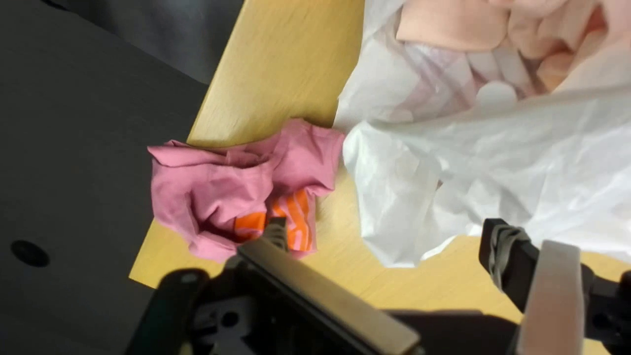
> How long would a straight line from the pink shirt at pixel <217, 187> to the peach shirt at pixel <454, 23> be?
They're about 28.5 cm apart.
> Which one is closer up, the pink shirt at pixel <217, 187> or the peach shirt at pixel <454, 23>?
The closer one is the peach shirt.
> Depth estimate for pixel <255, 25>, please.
Close to 34.0 cm.
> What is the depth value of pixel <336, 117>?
Estimated at 36.1 cm.
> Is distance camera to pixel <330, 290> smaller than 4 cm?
no
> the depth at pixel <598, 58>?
It's roughly 26.3 cm from the lens.
